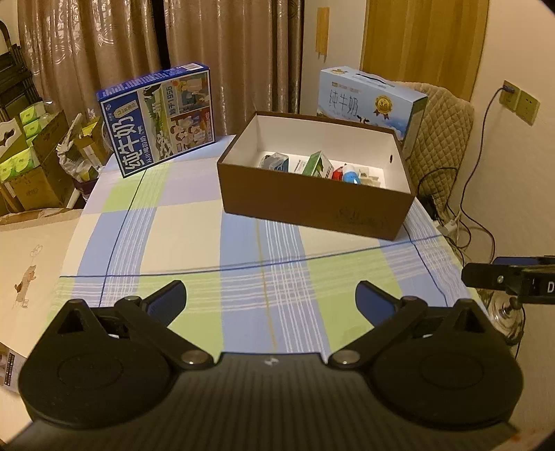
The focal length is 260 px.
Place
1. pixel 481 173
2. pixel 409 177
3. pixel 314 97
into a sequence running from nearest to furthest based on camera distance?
pixel 409 177
pixel 481 173
pixel 314 97

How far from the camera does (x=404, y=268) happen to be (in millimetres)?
421

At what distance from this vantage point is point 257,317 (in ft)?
1.199

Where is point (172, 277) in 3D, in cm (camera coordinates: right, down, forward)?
(-16.6, 9.6, 40.9)

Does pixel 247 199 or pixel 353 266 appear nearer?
pixel 353 266

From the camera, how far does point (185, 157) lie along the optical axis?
661 mm

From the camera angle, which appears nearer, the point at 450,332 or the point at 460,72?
the point at 450,332

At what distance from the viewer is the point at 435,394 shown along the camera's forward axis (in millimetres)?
39

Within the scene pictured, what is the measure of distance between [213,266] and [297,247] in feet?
0.493

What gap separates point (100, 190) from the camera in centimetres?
56.5

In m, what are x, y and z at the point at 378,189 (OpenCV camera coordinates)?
(0.172, -0.048, 0.388)

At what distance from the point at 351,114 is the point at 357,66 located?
204 mm

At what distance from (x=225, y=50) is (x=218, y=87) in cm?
24.8

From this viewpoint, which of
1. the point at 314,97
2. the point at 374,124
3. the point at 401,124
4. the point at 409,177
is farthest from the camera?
the point at 314,97

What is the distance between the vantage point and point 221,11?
105.9 cm

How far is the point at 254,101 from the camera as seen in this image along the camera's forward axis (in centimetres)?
153.0

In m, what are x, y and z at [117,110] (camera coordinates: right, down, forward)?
(-0.351, -0.251, 0.477)

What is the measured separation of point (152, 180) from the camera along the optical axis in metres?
0.592

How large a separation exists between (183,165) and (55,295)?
0.444 m

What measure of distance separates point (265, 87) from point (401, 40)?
98.6 centimetres

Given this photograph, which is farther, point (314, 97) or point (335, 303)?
point (314, 97)

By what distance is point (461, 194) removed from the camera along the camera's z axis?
0.863 metres

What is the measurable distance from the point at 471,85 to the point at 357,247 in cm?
85.0
